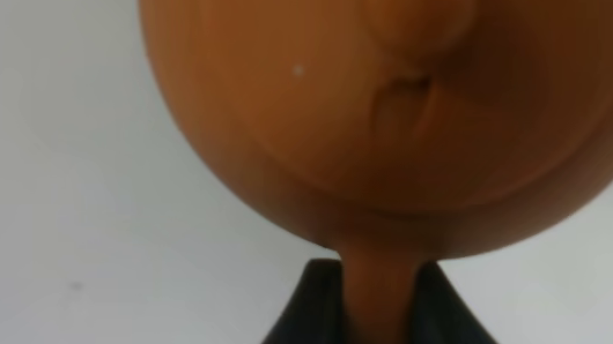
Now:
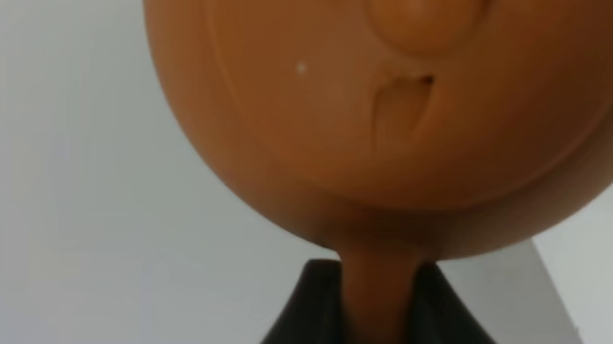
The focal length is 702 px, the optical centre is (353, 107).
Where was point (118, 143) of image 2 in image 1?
out of view
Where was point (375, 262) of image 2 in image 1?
moved
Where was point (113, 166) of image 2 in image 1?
out of view
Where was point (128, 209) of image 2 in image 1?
out of view
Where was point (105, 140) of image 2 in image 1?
out of view
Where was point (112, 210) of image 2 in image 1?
out of view
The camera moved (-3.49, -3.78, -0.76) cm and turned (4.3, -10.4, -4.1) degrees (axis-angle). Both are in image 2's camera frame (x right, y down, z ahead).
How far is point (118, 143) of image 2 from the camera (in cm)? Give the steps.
In image 1: out of view, so can't triangulate
Depth ~ 31.0 cm
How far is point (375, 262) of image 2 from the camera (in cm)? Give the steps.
In image 1: it moved, so can't triangulate
Depth ~ 9.9 cm
